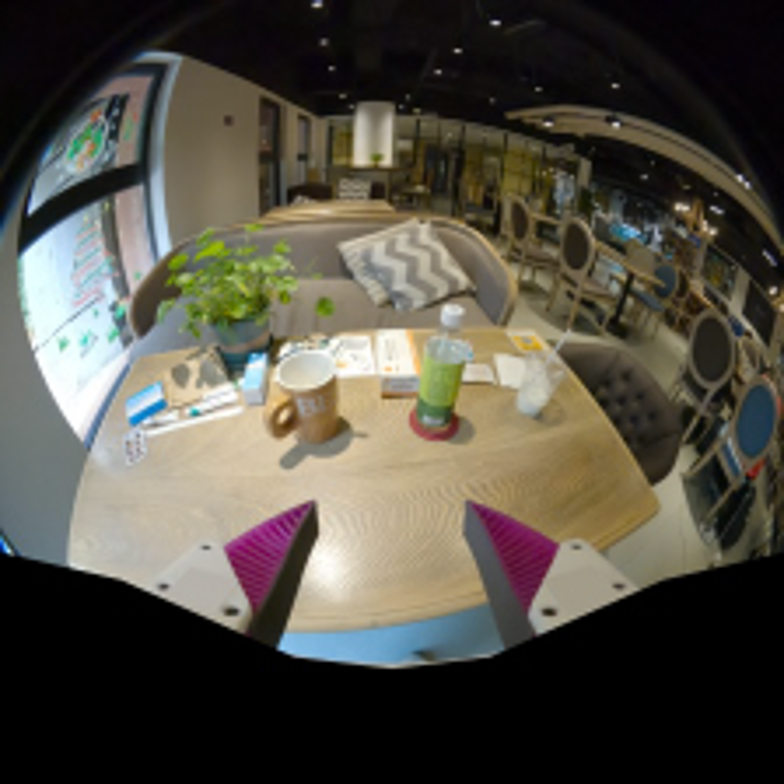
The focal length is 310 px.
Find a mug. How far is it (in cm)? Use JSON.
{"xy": [299, 411], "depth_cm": 42.1}
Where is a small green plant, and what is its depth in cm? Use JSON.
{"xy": [236, 285], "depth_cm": 49.0}
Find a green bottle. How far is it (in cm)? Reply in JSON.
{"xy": [446, 351], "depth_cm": 41.7}
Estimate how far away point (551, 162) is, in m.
4.423
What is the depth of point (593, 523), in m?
0.383
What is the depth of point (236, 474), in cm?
42.3
